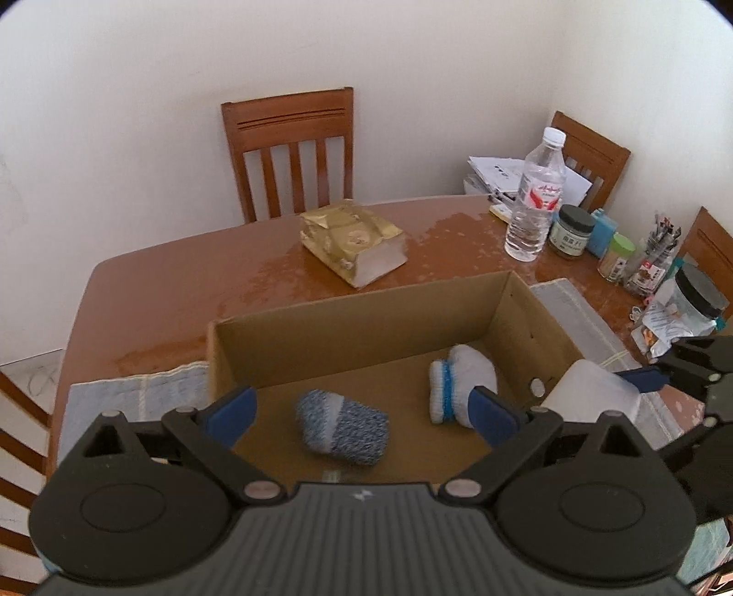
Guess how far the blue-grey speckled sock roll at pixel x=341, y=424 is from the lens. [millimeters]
The blue-grey speckled sock roll at pixel x=341, y=424 sits about 265 mm away.

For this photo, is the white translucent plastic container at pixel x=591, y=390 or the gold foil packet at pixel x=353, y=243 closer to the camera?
The white translucent plastic container is nearer.

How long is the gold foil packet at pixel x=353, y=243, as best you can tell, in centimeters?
Approximately 13.3 cm.

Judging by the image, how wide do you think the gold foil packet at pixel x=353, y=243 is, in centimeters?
9.4 cm or so.

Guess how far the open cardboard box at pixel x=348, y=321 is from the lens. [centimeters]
Its depth is about 29.0 cm.

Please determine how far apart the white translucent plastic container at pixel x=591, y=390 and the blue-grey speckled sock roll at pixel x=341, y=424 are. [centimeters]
Best guess: 18.8 cm.

